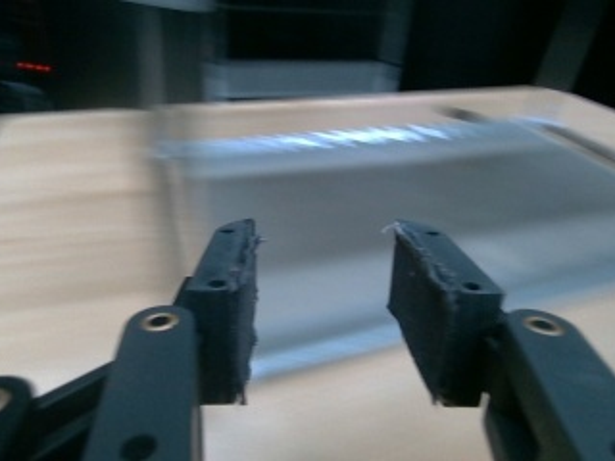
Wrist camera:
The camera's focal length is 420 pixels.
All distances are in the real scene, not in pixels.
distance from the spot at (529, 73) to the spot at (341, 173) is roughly 52.7 inches
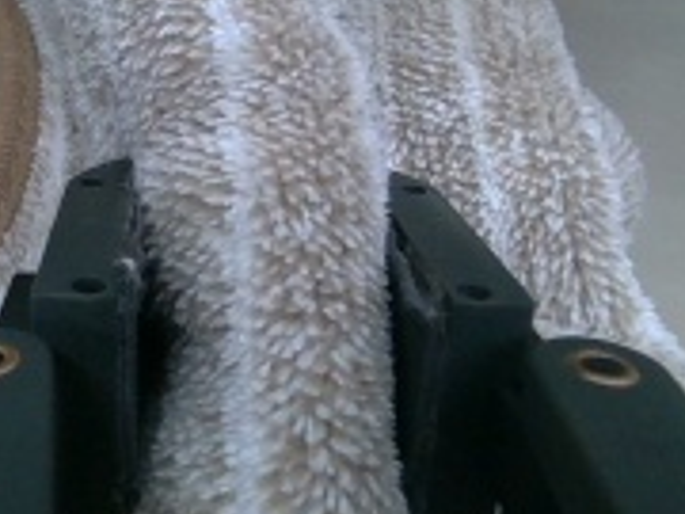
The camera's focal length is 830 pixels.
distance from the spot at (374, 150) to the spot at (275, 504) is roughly 1.6 inches
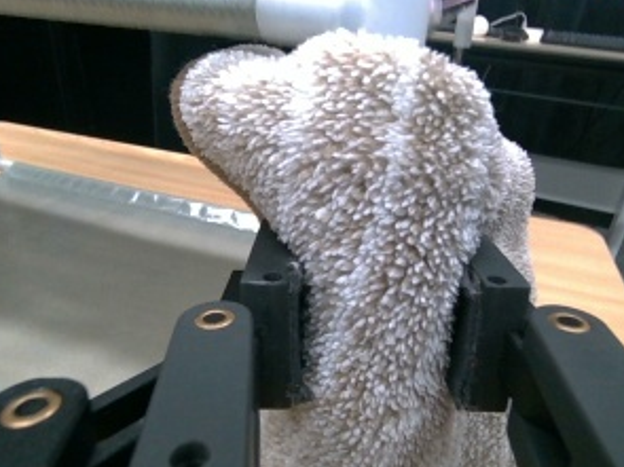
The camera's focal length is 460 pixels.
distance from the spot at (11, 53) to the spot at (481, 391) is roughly 65.5 inches
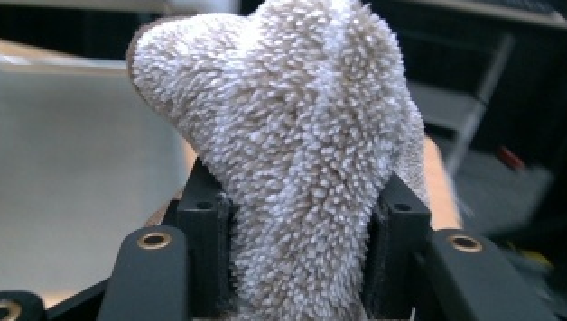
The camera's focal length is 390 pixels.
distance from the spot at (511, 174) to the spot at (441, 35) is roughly 30.9 inches
